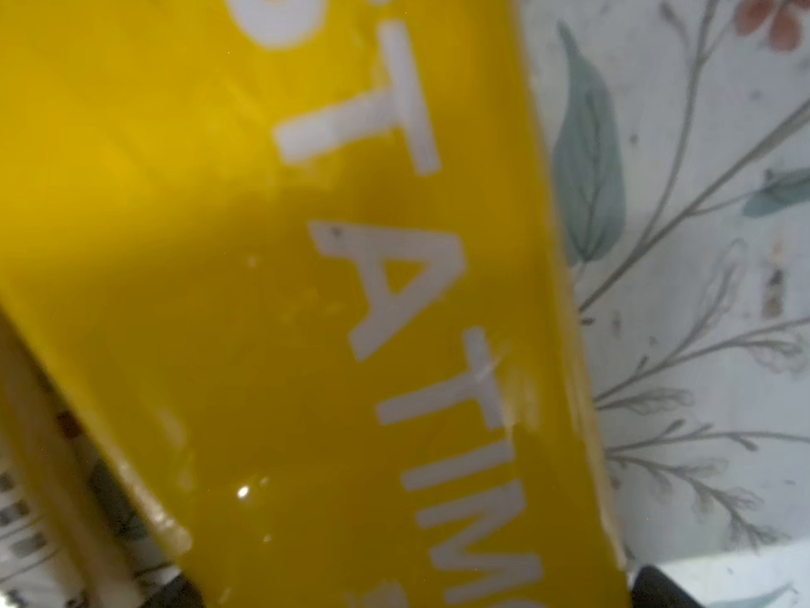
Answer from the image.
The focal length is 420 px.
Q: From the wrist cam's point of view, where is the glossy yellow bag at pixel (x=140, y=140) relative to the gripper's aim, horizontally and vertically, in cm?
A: left: 3.6 cm and up: 8.7 cm
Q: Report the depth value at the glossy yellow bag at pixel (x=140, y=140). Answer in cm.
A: 5.2 cm
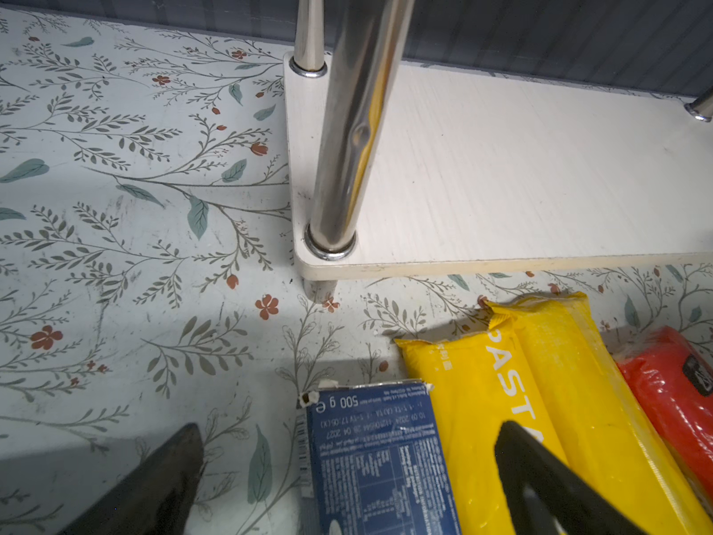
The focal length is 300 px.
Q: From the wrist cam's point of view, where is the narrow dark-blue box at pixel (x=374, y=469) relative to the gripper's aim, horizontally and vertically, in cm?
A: right: 1.3 cm and down: 6.3 cm
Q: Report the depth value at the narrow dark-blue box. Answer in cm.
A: 14.9 cm
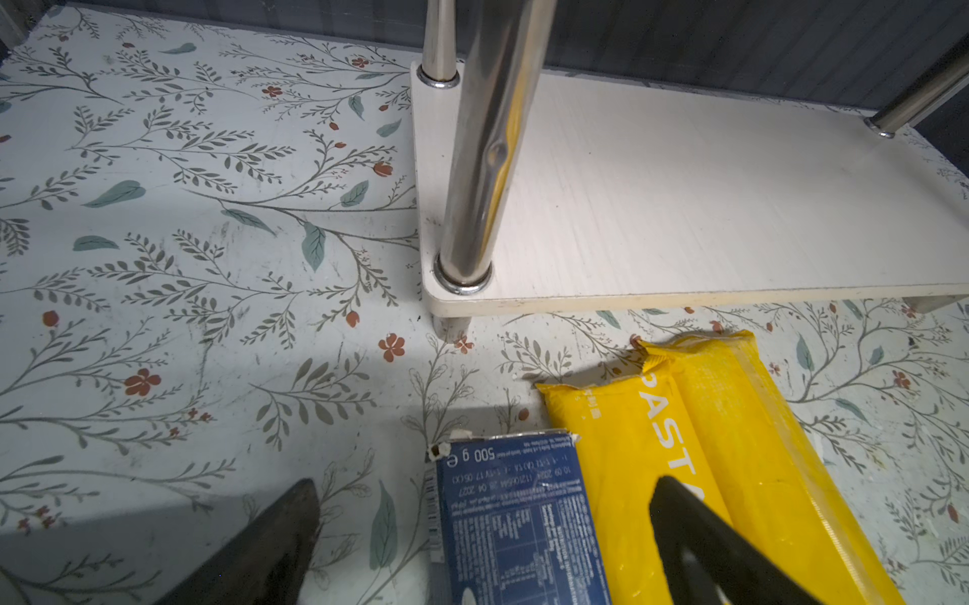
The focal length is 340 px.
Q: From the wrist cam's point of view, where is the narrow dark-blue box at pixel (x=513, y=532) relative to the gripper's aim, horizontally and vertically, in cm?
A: right: 1.3 cm and down: 6.4 cm
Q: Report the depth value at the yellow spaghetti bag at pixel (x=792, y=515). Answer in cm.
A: 18.0 cm
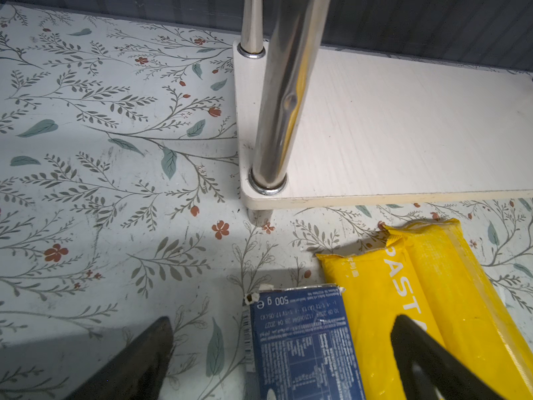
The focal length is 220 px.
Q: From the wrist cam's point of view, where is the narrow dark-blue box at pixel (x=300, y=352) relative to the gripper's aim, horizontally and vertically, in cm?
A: right: 1.3 cm and down: 6.4 cm
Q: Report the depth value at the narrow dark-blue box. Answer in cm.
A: 14.9 cm
